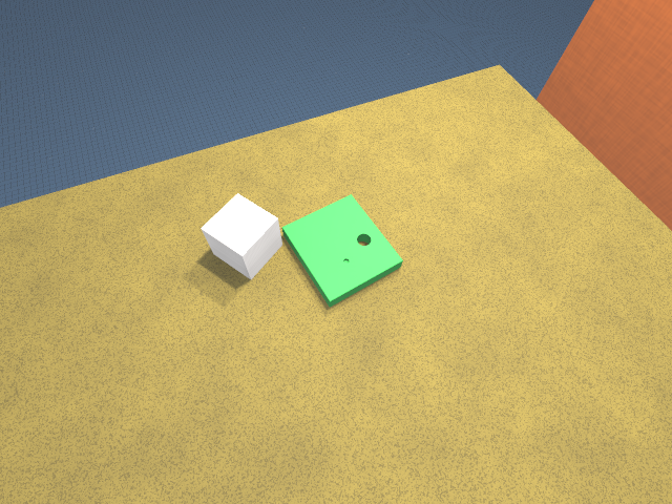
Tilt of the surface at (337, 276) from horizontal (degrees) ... 0
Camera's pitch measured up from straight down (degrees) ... 30
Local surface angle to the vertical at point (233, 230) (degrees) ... 90
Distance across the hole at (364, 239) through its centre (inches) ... 0.6
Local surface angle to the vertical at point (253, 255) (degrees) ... 0
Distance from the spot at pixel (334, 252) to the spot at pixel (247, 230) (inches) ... 3.5
